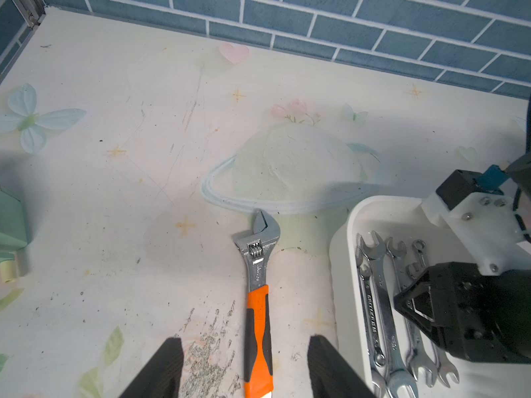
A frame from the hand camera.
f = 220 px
The adjustable spanner at (257, 261) within 70 millimetres of the fingers' ends?
=> No
